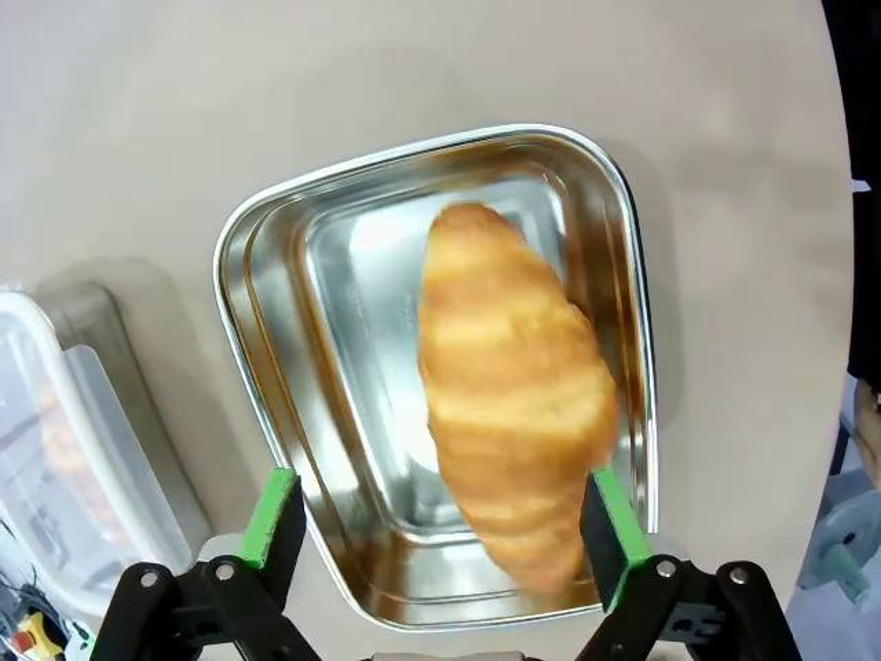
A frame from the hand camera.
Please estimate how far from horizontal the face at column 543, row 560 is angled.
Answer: 7°
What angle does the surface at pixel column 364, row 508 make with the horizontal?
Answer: 77°
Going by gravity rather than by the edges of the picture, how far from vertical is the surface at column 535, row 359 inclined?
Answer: 71°
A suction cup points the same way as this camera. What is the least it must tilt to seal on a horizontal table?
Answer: 20°
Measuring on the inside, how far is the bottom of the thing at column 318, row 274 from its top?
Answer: 2.1 inches
